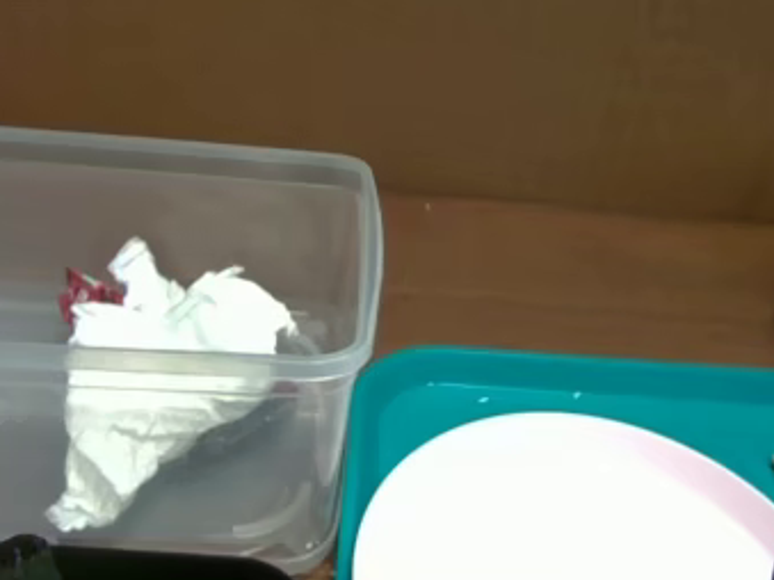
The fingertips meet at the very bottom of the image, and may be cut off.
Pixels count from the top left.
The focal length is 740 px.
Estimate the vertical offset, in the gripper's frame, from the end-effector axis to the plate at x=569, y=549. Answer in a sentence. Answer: The up/down move of the end effector in its own frame that lines it up with the plate at x=569, y=549 is 5.8 in down.
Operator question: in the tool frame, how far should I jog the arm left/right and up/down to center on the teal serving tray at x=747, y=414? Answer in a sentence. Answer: To center the teal serving tray at x=747, y=414 on the tool axis, the gripper moves 7.1 in right and 6.0 in down.
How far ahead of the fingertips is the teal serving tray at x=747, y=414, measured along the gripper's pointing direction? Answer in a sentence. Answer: To be level with the teal serving tray, the gripper must still advance 10.5 in.
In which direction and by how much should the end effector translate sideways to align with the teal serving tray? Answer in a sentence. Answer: The sideways correction needed to align the end effector with the teal serving tray is 7.1 in right.
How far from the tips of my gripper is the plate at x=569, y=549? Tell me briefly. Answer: Straight-line range from the fingertips to the plate: 8.9 in.
